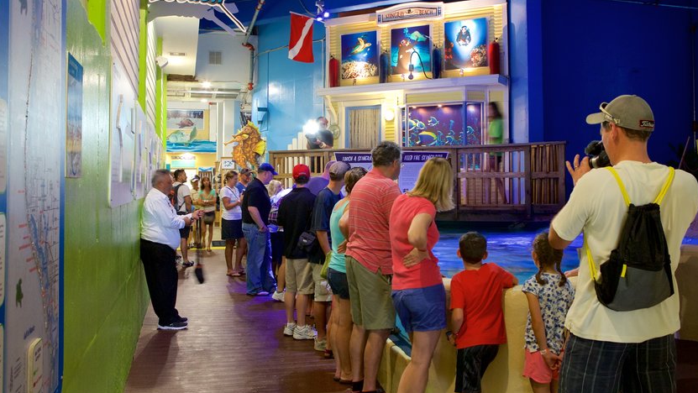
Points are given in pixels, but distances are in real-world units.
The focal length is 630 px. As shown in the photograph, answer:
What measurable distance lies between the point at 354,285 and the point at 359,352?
20.9 inches

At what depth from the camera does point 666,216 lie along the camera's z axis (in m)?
2.39

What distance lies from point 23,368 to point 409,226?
2.36 metres

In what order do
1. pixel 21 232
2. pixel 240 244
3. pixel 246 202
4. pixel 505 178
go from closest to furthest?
1. pixel 21 232
2. pixel 246 202
3. pixel 240 244
4. pixel 505 178

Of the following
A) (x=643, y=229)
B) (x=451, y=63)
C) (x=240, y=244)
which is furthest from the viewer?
(x=451, y=63)

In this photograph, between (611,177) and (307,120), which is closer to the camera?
(611,177)

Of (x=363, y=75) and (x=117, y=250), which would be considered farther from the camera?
(x=363, y=75)

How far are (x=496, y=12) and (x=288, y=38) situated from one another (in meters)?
8.07

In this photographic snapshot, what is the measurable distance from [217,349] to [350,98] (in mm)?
13645

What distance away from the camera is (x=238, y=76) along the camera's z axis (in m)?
24.6

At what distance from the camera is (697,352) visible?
562 cm

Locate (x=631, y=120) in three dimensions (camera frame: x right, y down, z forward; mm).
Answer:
(1110, -299, 2432)

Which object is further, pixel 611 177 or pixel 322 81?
pixel 322 81

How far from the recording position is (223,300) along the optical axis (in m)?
8.74

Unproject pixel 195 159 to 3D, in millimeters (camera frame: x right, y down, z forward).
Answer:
(-6892, -1639, 28500)

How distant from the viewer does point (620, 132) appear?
8.10 ft

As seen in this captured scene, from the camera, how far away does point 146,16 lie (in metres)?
8.61

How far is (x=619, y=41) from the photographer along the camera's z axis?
54.0 ft

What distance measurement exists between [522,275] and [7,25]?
6.76 metres

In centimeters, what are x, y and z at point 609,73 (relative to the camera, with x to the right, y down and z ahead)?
(691, -327, 1644)

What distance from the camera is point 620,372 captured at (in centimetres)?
238

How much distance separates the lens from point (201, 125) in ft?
95.5

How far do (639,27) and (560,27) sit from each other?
7.26 ft
